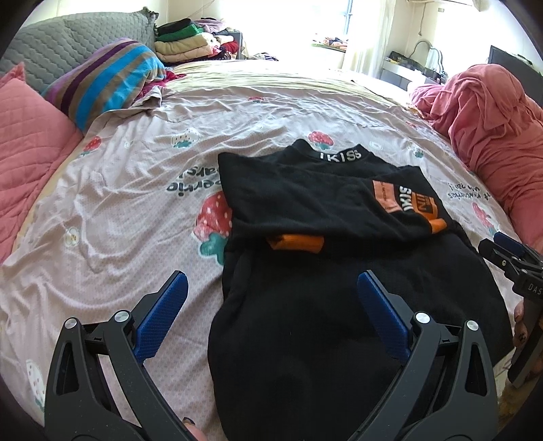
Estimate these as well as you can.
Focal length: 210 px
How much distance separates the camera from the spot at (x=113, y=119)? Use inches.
16.3 inches from the camera.
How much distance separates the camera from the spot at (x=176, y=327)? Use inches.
5.9 inches from the camera.
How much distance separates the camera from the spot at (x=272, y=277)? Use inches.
7.5 inches from the camera.
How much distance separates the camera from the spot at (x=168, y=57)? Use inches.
46.3 inches from the camera.
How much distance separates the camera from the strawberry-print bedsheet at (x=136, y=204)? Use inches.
10.0 inches from the camera.
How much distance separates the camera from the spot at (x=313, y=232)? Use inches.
8.3 inches from the camera.
